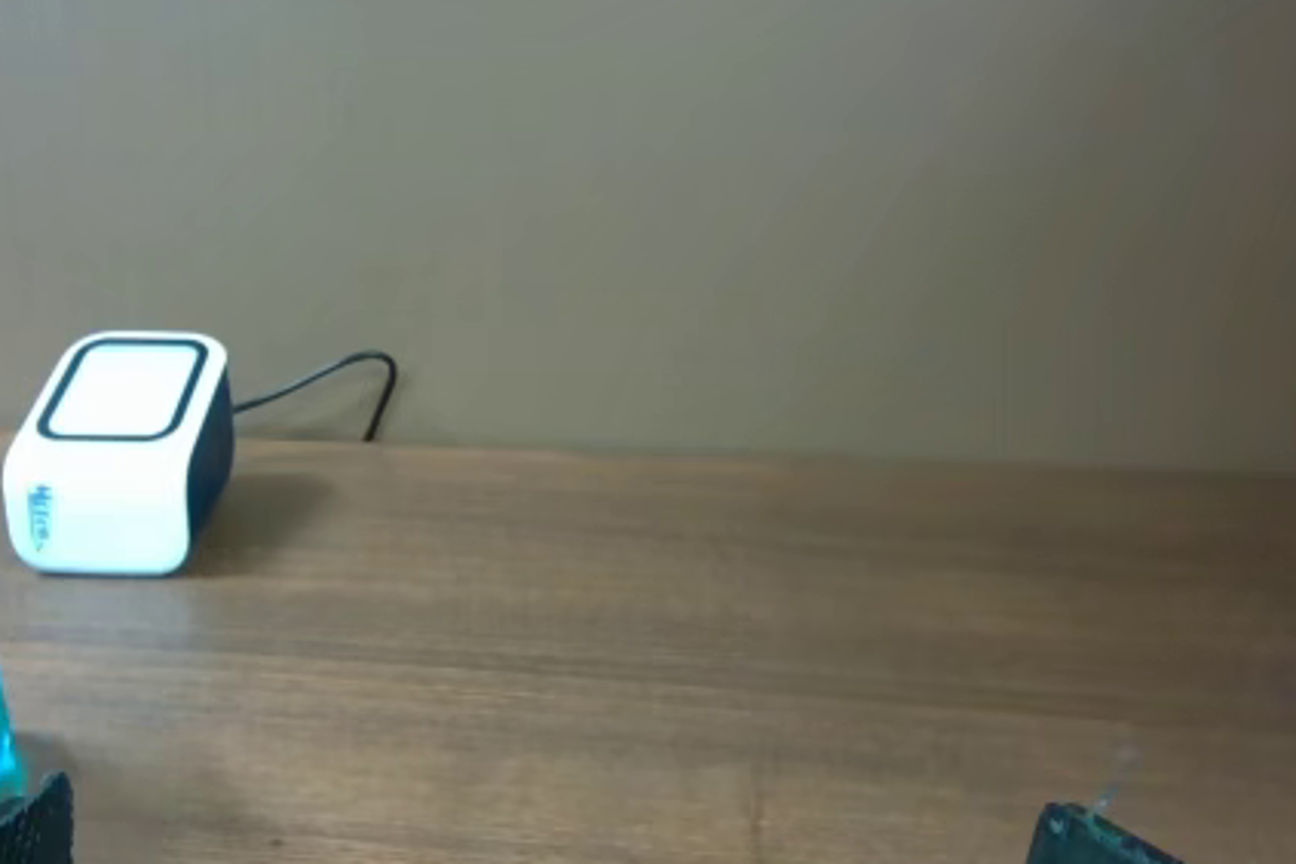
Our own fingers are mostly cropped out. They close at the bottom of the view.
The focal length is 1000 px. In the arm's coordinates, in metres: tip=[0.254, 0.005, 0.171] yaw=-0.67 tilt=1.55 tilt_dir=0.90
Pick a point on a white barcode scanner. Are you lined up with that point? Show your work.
White barcode scanner: at (121, 451)
Spot straight below the gripper: below the picture
Gap right in the picture: about -0.200 m
Gap up in the picture: about 0.363 m
Picture right, in the arm's axes = (cos(yaw), sin(yaw)) = (cos(-0.67), sin(-0.67)) = (0.784, -0.621)
Picture up, in the arm's axes = (-sin(yaw), cos(yaw)) = (0.621, 0.784)
Move = gap right * picture right + gap up * picture up = -0.200 * (0.784, -0.621) + 0.363 * (0.621, 0.784) = (0.069, 0.409) m
New position = tip + move = (0.254, 0.005) + (0.069, 0.409) = (0.323, 0.414) m
Length of the move = sqrt(0.069^2 + 0.409^2) = 0.415 m
Lined up (within 0.02 m)? 0.415 >= 0.02, so no
